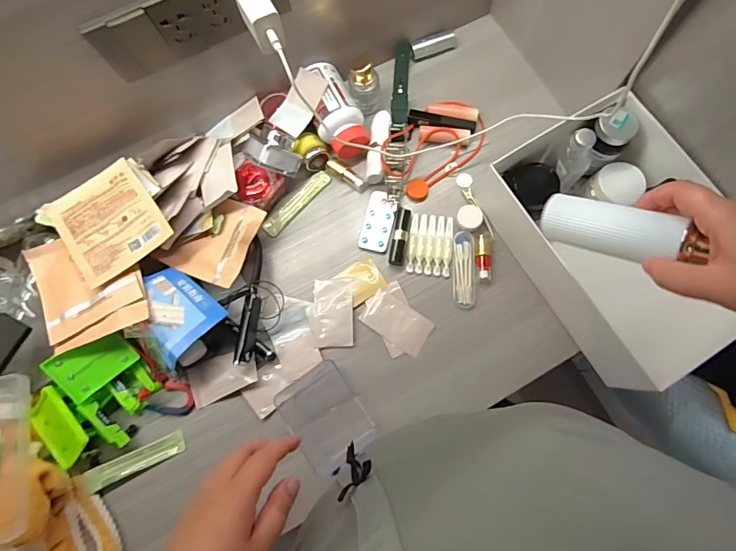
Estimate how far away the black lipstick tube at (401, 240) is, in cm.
58.2
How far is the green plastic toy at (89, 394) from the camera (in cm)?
49.7
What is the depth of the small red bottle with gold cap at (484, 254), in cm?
57.5
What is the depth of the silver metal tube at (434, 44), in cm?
66.3
